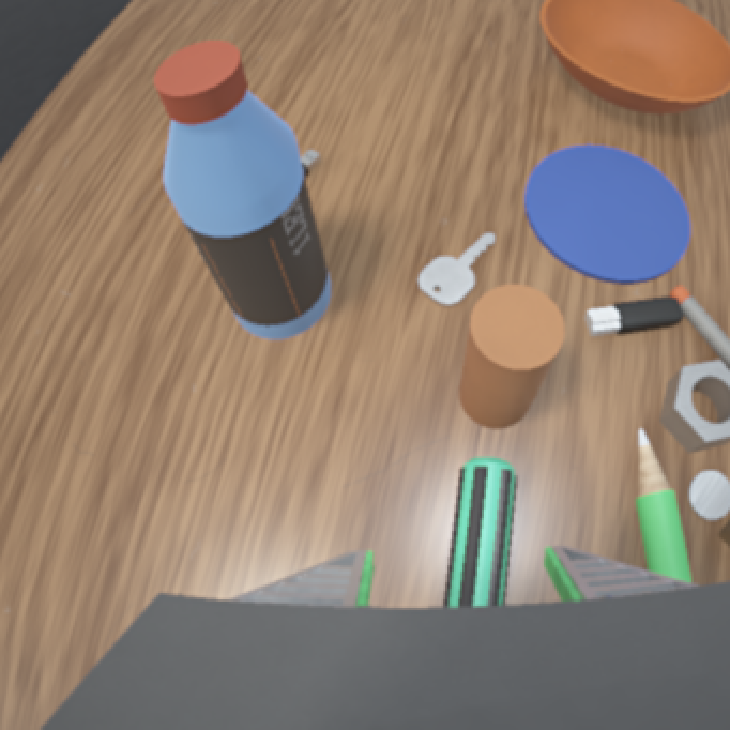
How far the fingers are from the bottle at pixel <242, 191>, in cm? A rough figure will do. Looks like 14 centimeters.
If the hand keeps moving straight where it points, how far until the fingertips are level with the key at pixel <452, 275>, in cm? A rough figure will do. That'd be 18 centimeters.
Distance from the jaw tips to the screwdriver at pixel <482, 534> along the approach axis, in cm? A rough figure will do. Looks like 10 centimeters.
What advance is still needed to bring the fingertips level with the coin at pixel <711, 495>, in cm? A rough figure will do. About 12 centimeters, forward only.
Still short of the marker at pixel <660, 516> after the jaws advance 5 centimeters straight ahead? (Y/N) Y
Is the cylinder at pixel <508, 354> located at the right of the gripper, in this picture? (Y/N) Y
